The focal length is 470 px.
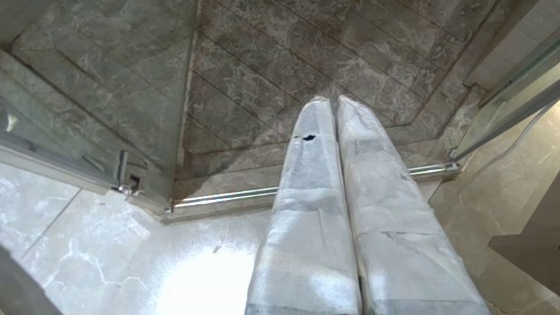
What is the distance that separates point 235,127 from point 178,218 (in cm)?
21.0

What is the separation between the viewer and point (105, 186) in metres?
0.591

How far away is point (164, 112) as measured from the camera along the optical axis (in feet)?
2.934

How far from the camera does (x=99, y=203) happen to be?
0.900m

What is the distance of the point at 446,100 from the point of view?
3.145ft

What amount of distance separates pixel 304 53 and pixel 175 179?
0.368 metres

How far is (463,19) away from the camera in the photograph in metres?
0.994

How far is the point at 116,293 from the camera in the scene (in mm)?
860

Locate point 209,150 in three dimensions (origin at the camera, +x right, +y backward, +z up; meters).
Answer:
(-0.141, -0.948, 0.014)

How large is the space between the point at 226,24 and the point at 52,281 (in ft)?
1.955

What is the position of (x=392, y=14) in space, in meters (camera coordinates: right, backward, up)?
(0.241, -0.998, 0.307)

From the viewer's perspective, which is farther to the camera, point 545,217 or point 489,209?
point 489,209

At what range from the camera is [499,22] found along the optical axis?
98.7cm

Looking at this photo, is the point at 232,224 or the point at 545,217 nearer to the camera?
the point at 545,217

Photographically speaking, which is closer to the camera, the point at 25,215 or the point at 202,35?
the point at 25,215

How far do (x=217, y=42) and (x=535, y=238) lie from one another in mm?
692

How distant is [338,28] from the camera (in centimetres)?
99.1

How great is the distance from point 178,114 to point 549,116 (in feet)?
2.516

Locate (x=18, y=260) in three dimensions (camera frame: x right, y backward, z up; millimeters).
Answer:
(-470, -868, -184)

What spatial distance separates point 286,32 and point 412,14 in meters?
0.275

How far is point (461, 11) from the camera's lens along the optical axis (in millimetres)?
997

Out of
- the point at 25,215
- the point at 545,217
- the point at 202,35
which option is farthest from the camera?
the point at 202,35

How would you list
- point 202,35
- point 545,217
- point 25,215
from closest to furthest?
point 545,217 < point 25,215 < point 202,35
